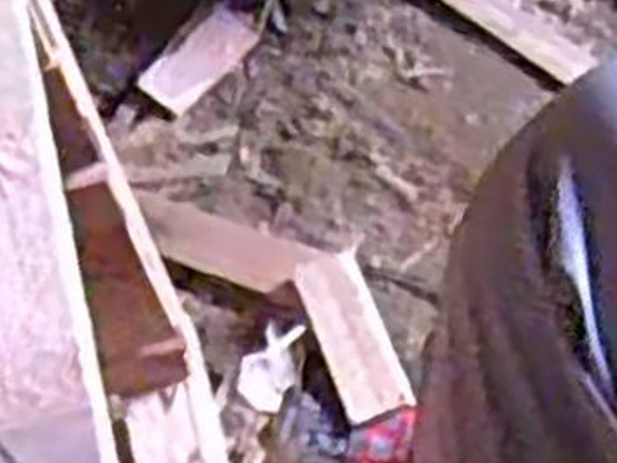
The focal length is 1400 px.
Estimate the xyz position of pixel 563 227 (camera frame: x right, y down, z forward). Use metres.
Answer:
(0.088, -0.002, 0.476)

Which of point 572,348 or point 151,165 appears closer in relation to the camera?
point 572,348

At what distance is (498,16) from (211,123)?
18.9 centimetres

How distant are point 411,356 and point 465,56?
0.21 m

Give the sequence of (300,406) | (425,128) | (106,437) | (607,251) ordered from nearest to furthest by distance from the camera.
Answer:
(106,437) < (607,251) < (300,406) < (425,128)

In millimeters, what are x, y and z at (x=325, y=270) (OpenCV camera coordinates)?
(9, 22, 780)

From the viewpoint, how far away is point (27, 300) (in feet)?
1.26

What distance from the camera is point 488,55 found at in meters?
0.86

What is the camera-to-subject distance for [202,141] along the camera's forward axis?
845 mm

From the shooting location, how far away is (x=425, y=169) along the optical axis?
2.670 ft

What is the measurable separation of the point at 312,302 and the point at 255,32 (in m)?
0.21

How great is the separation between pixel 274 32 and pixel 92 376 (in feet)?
1.83

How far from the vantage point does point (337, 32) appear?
88.9 centimetres

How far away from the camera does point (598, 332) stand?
465 millimetres

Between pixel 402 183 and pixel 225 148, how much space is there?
0.11 metres

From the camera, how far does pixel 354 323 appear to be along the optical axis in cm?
75.9

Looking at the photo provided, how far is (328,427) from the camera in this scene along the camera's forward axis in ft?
2.38

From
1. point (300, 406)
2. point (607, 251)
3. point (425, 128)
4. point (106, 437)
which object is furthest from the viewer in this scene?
point (425, 128)

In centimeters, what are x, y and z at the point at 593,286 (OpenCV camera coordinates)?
(9.6, 1.9, 46.6)

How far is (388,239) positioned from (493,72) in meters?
0.13

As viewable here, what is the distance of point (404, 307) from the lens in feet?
2.52

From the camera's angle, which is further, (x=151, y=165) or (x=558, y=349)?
(x=151, y=165)

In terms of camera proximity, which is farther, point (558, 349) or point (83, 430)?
point (558, 349)
